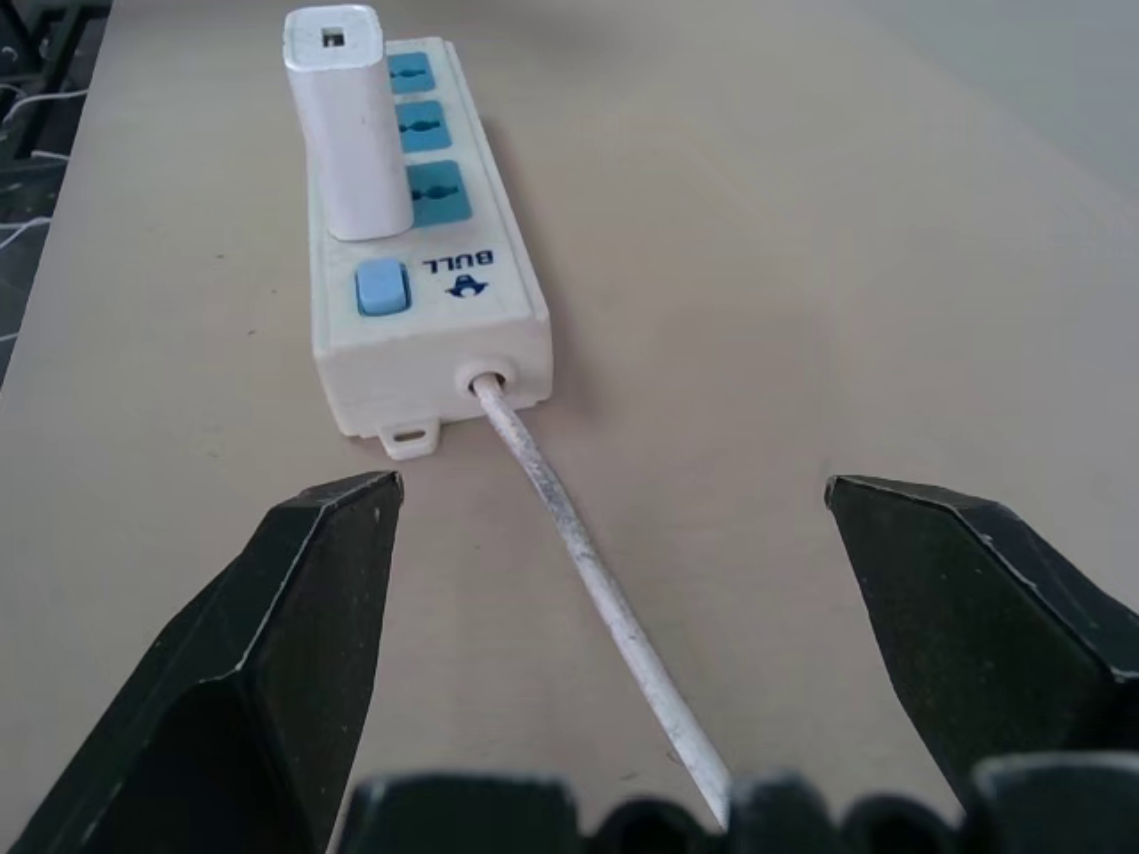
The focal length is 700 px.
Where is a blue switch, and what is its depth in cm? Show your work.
Pixel: (379, 289)
Edges: (354, 290), (407, 284)
Apparent size = √((407 − 354)² + (290 − 284)²) = 53 px
Physical size ≈ 1.3 cm
Distance = focal length × physical size ÷ apparent size = 700 × 1.3 ÷ 53 = 17.2 cm
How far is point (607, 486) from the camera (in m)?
0.193
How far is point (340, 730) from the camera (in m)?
0.075
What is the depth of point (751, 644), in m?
0.156
